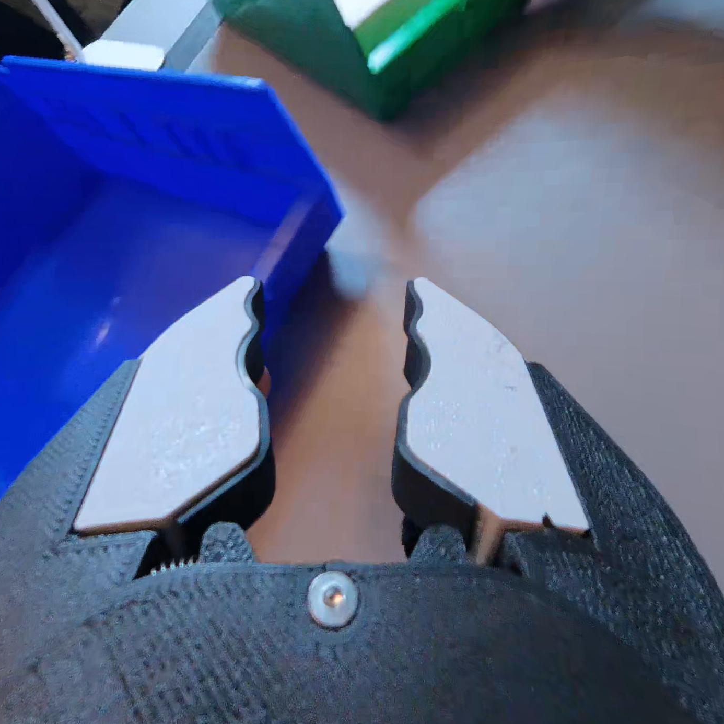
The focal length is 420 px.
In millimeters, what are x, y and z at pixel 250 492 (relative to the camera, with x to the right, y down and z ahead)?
(-19, 22, 74)

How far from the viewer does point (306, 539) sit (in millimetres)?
203

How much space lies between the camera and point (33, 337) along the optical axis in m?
0.30

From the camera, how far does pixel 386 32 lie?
0.24 metres

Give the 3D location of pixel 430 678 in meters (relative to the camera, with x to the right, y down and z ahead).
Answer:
(0.007, 0.032, 0.049)

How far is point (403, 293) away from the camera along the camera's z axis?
225mm

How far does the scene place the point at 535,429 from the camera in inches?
3.18

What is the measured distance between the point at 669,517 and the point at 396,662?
4.7cm

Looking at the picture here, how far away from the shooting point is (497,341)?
0.10m

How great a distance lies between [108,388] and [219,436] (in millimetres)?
28

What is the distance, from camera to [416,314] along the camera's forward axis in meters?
0.11

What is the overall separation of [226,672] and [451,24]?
0.30 meters

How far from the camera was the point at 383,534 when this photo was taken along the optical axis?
0.637 feet

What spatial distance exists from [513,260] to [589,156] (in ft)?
0.23

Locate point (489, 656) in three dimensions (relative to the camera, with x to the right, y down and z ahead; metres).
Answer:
(0.013, 0.031, 0.051)

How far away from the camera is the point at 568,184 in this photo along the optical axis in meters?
0.22

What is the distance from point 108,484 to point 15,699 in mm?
27

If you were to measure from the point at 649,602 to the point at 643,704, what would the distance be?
1.5 cm
